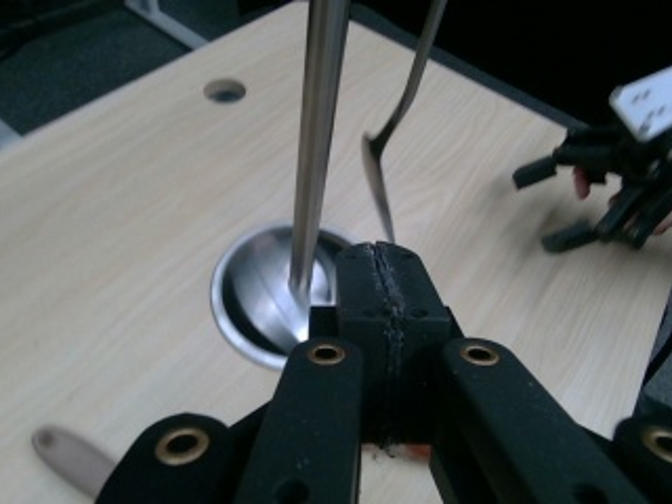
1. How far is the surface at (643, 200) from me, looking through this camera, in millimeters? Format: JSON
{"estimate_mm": 363}
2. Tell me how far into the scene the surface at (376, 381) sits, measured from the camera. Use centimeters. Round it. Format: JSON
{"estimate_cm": 8}
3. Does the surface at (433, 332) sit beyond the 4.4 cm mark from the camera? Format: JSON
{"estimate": true}
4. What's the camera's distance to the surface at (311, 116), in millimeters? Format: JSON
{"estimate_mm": 242}
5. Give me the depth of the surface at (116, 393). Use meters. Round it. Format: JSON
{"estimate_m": 0.33}
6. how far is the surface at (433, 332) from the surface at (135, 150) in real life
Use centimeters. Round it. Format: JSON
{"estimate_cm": 47}
